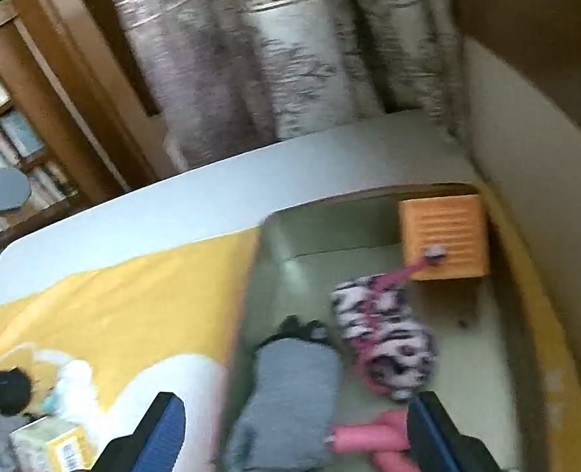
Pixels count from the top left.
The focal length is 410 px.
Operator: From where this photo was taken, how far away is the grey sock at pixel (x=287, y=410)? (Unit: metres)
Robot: About 0.214 metres
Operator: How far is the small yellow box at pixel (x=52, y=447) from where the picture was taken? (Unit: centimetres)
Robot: About 23.4 centimetres
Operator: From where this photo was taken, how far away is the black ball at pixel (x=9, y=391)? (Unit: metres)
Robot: About 0.319 metres
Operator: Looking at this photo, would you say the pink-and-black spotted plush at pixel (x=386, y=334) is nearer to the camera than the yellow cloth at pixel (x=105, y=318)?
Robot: Yes
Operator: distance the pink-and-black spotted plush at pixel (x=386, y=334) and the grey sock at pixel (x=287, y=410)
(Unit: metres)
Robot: About 0.076 metres
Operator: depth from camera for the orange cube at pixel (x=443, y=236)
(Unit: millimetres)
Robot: About 243 millimetres
